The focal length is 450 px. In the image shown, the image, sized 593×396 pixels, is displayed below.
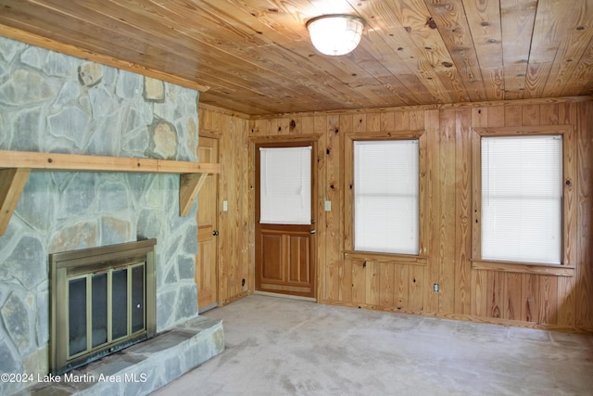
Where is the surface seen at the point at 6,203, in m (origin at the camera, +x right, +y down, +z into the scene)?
(-1.53, 0.03, 2.38)

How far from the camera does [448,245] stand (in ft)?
15.9

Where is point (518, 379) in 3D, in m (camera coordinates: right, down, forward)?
(1.64, 1.34, 3.32)

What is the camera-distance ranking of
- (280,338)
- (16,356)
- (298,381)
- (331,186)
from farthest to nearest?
(331,186), (280,338), (298,381), (16,356)

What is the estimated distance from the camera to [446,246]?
4.86m

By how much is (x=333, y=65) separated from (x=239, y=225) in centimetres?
294

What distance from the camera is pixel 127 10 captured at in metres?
2.17

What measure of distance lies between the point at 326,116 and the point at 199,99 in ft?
5.05

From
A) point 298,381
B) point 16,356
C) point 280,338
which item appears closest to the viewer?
point 16,356

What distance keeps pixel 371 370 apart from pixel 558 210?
2.55 metres

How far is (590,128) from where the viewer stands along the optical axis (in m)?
4.32

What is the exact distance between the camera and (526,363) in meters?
3.63

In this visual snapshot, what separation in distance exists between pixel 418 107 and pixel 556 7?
279 cm

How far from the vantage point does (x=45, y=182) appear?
2.75 m

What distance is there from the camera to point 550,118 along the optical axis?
444cm

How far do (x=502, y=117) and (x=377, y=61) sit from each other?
7.10 feet

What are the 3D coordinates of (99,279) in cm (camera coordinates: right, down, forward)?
(-134, 55, 306)

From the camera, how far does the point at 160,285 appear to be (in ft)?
11.7

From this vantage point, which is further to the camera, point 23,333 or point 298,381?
point 298,381

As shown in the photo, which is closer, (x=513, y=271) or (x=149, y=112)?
(x=149, y=112)

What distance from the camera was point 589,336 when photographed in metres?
4.29

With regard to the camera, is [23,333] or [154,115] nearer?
[23,333]

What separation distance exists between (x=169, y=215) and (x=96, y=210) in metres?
0.69
